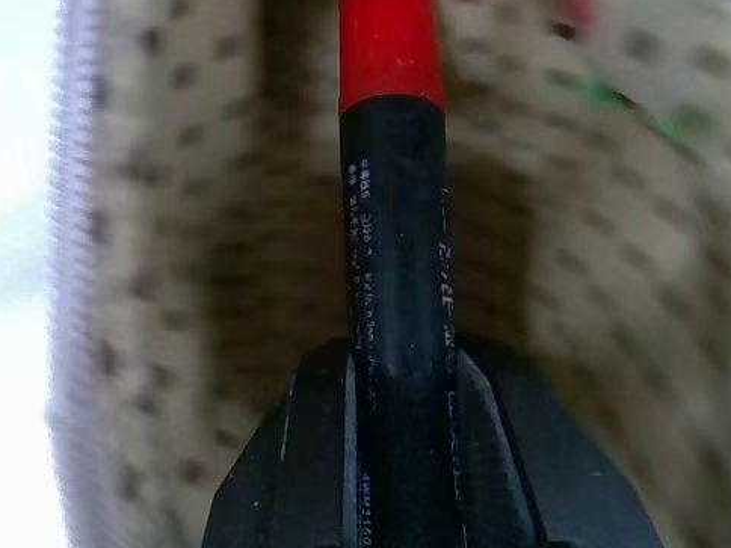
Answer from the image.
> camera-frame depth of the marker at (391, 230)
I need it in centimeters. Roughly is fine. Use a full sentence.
The distance between the lens and the marker at (391, 230) is 9 centimeters.
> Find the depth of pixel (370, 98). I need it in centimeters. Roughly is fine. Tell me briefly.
Pixel (370, 98) sits 9 centimeters from the camera.
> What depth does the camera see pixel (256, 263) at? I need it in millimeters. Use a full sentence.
From where the picture was taken, pixel (256, 263) is about 108 millimeters away.
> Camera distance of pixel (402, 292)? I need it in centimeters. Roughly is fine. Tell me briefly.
The camera sees pixel (402, 292) at a depth of 9 centimeters.
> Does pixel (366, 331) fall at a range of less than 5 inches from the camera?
yes
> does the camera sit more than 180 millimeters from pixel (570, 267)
no
